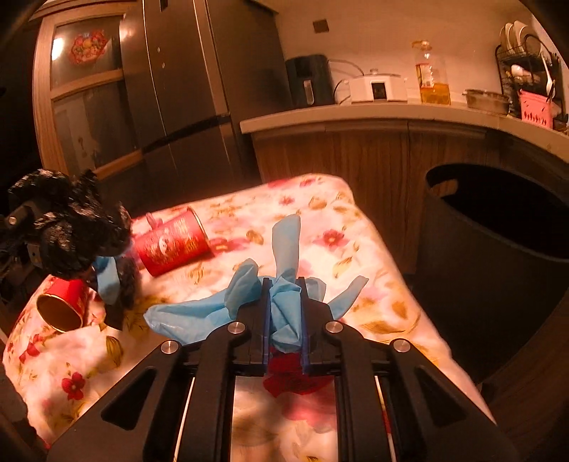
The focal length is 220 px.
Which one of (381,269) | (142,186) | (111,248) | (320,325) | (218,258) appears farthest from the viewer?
(142,186)

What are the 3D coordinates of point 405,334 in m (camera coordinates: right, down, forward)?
(0.092, 0.077, 0.134)

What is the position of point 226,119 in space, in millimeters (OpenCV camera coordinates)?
(-220, -441, 757)

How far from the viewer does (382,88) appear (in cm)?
69.7

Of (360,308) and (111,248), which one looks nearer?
(111,248)

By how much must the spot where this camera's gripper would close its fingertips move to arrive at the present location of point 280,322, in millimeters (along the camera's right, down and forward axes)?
(-2, 5, -34)

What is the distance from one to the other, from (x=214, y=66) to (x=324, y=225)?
781mm

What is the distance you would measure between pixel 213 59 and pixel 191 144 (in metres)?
0.380

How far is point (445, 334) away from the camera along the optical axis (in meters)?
0.148

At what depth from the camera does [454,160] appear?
0.535 meters

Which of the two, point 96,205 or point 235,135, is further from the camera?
point 235,135

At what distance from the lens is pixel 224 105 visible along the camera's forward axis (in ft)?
2.411

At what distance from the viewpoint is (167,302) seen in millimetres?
193

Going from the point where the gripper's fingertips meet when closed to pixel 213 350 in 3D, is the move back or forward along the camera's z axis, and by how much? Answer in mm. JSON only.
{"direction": "back", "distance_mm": 66}

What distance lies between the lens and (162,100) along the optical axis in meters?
0.771

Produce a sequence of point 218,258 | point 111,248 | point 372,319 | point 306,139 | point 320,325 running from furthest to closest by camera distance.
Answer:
point 306,139
point 218,258
point 372,319
point 111,248
point 320,325

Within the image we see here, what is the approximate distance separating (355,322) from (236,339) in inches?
4.60

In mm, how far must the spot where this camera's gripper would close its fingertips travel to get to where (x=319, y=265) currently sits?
108

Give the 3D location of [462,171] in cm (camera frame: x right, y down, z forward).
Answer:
(25.2, -8.6, 22.4)

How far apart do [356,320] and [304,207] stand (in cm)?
24.1

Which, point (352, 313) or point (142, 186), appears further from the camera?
point (142, 186)

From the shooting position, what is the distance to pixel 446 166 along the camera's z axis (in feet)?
0.733

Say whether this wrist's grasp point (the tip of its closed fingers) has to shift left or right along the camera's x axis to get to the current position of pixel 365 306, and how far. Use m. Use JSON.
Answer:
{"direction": "right", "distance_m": 0.067}

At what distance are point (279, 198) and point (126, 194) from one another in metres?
1.187

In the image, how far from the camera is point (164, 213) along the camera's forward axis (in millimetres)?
444

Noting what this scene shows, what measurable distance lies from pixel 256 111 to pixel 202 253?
87.1cm

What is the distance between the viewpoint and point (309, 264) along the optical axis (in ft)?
0.764
